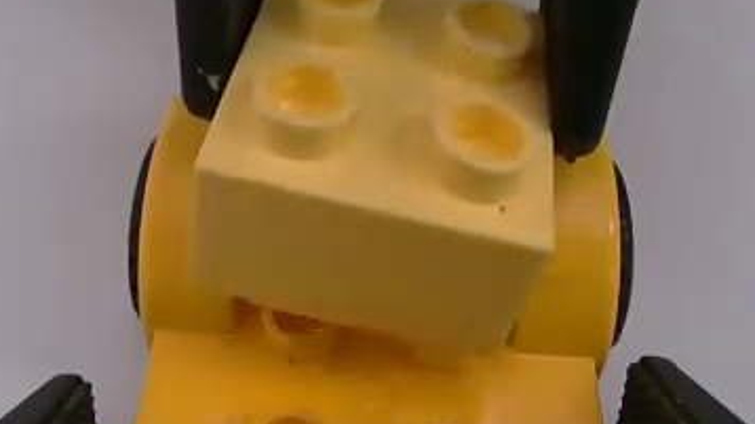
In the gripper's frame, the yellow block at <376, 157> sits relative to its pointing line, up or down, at 3.6 cm up.
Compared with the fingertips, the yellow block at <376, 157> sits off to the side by 0.3 cm to the right.
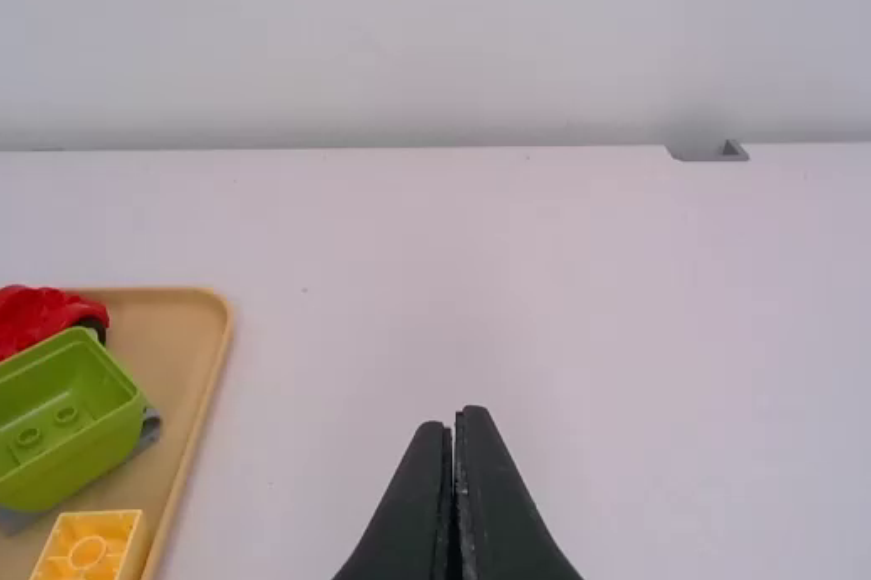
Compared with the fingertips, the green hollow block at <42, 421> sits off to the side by 18.0 cm to the left.
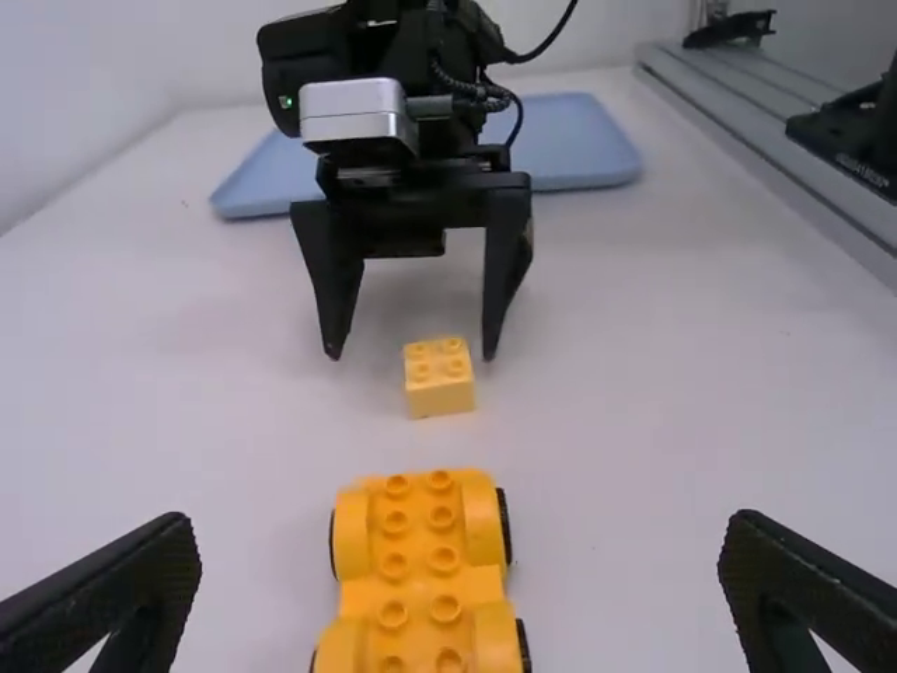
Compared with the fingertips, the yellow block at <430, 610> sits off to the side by 0.9 cm to the left.
